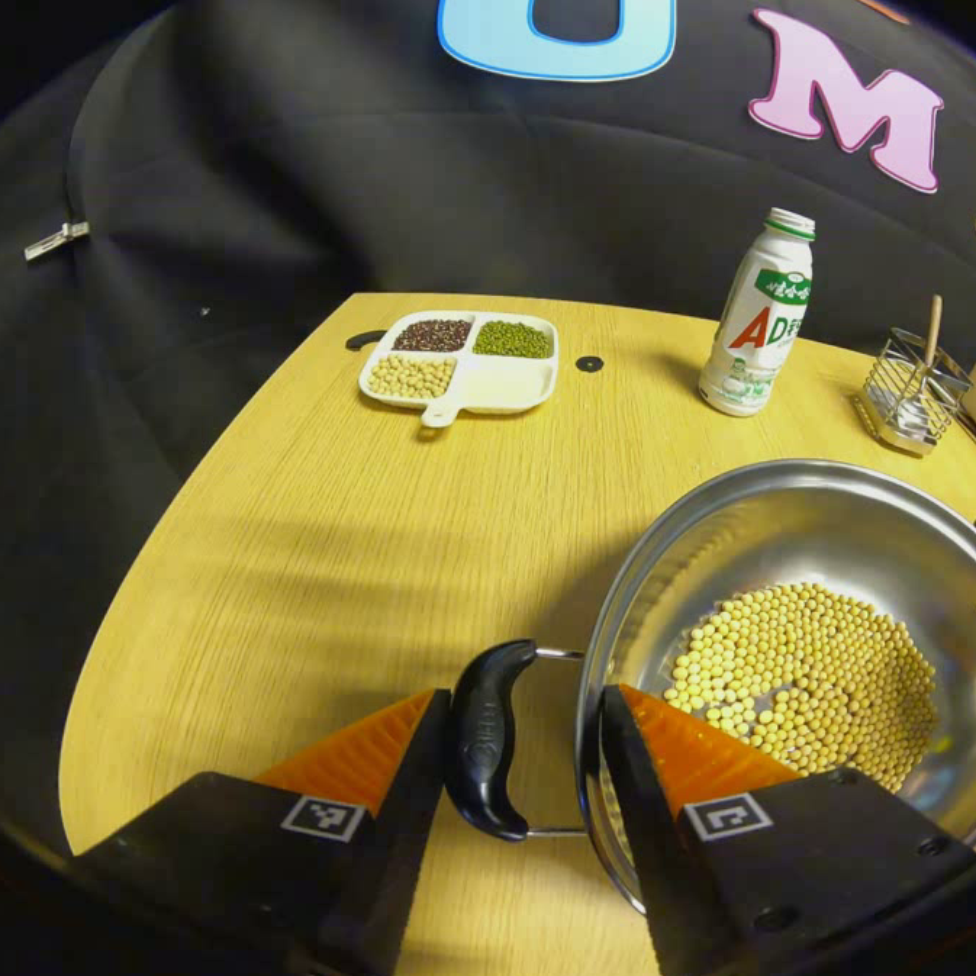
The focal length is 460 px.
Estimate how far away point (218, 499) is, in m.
0.256
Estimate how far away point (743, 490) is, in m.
0.198
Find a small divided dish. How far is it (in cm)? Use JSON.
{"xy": [498, 382], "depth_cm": 34.8}
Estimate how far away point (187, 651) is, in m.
0.179
